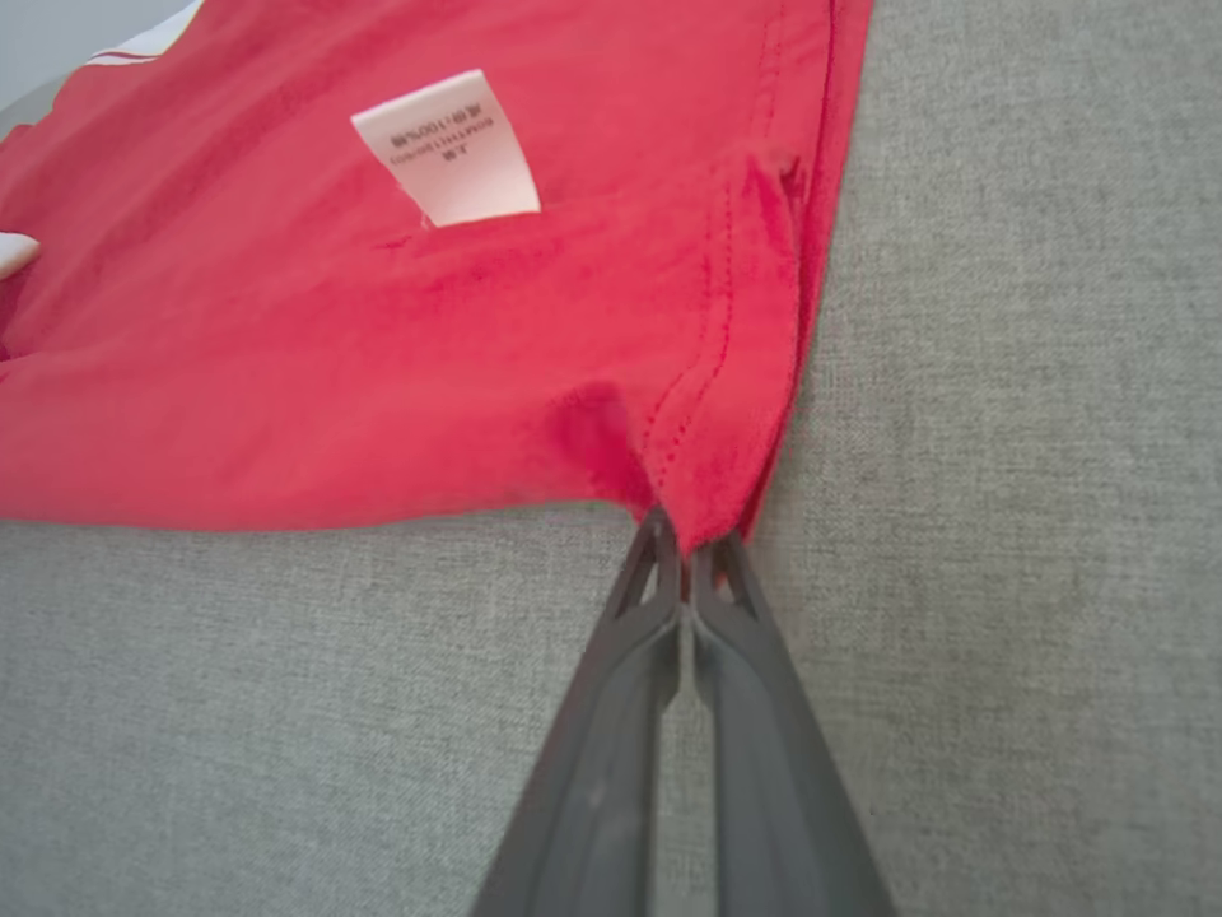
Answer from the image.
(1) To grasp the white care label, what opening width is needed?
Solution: I'd estimate 2.8cm.
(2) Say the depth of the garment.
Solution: Roughly 14.9cm.
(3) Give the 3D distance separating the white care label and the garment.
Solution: About 5.5cm apart.
